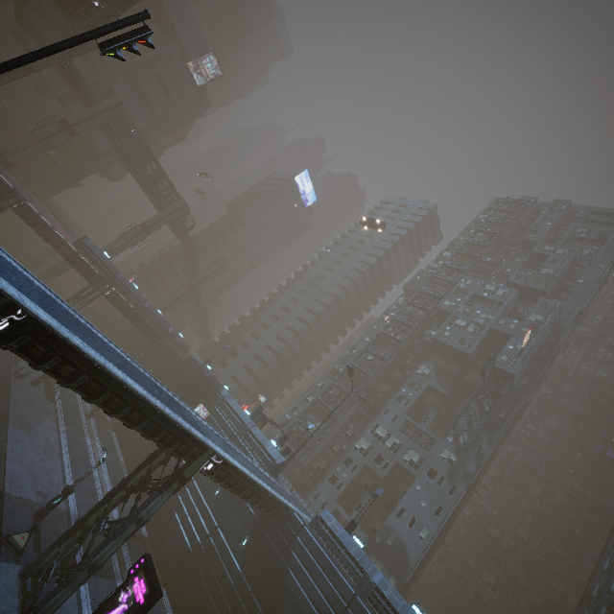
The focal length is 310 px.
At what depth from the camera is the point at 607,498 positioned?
4894 centimetres

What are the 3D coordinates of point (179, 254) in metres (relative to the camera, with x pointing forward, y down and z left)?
(73.38, -12.50, 30.38)

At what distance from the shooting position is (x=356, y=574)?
2353 cm

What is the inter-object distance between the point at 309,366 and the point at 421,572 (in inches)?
1571

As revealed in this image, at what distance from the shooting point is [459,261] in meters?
66.3

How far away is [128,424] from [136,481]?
24.9 feet

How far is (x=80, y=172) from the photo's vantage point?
184ft

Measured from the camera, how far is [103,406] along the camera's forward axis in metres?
14.1

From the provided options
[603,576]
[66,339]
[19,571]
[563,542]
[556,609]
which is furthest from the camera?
[563,542]

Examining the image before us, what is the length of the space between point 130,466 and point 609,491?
71.7 m

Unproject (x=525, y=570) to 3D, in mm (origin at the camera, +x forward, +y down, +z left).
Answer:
(46969, 40290, -33392)

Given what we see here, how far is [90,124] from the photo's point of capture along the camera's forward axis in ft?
145

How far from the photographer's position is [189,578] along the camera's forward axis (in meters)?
26.5

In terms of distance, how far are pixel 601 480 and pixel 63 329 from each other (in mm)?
75915

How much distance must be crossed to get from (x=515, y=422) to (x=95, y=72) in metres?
91.4

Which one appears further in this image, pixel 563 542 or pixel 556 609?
pixel 563 542

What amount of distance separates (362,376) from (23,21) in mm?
65706

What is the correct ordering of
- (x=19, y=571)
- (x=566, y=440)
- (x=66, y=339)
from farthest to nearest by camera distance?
(x=566, y=440) > (x=19, y=571) > (x=66, y=339)

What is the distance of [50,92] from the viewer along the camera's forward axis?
50.5 meters

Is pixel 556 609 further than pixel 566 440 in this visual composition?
No

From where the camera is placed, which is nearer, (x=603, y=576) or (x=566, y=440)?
(x=603, y=576)

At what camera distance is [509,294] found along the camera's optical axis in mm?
49688

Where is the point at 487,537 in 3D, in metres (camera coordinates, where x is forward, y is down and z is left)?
(49.78, 37.41, -29.32)
